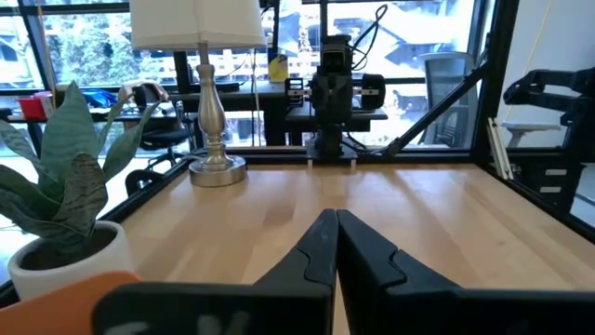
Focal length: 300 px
Comparing how far pixel <337, 190> and pixel <265, 86> are from the camera, the farther is pixel <265, 86>.
Seen from the camera, of pixel <331, 277> and pixel <253, 105> the further one is pixel <253, 105>.
Looking at pixel <534, 135> and pixel <489, 211>, what sits nearer the lens is pixel <489, 211>.
Along the camera's viewing axis, pixel <397, 195> is 57 centimetres out.
